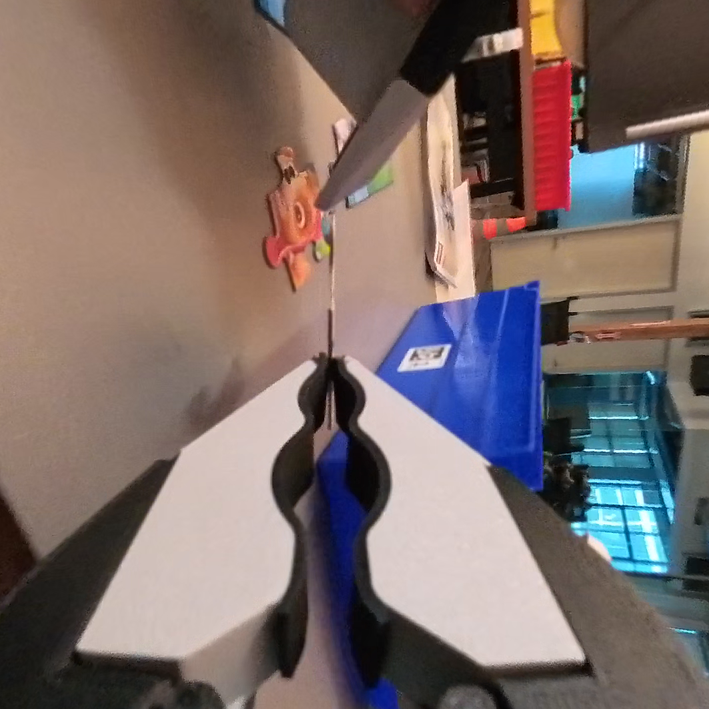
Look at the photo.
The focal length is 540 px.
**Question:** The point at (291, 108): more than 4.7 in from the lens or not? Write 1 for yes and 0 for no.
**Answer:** 1

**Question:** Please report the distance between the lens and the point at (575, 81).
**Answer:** Looks like 229.2 cm.

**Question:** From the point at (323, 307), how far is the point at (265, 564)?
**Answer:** Close to 21.9 cm.

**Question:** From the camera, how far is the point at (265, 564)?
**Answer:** Around 7.2 cm.

